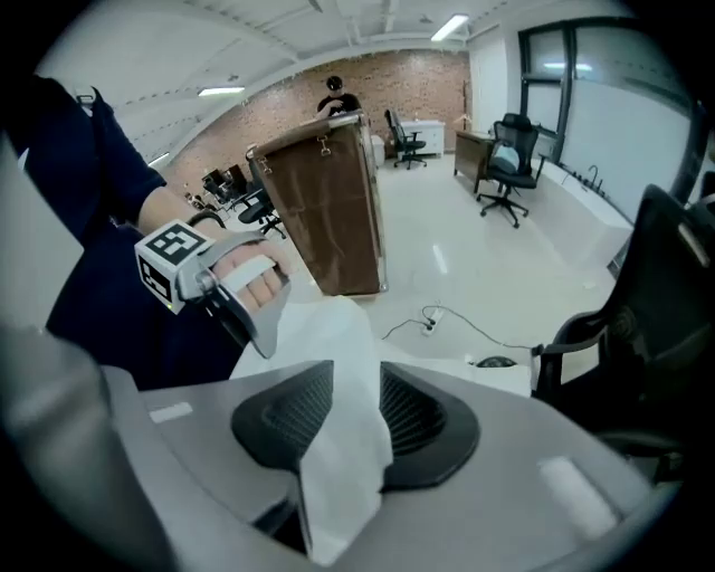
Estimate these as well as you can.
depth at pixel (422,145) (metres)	2.70
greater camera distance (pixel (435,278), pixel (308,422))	pixel (435,278)
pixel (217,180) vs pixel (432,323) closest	pixel (432,323)
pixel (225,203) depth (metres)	3.56
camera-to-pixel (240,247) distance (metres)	0.17
